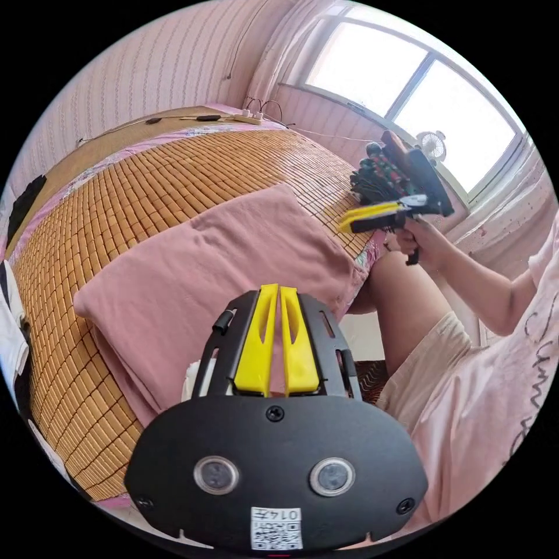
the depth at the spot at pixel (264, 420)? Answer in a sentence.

The camera is separated from the spot at pixel (264, 420) by 4.3 cm.

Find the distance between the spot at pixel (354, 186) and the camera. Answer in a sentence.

From the lens, the spot at pixel (354, 186) is about 53.5 cm away.

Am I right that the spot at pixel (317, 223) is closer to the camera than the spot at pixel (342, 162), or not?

Yes.

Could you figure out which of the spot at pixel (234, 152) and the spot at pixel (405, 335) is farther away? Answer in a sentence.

Measured from the camera, the farther of the spot at pixel (234, 152) and the spot at pixel (405, 335) is the spot at pixel (234, 152).

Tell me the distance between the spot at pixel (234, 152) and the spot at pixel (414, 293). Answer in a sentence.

From the spot at pixel (234, 152) to the spot at pixel (414, 293) it is 71.6 cm.

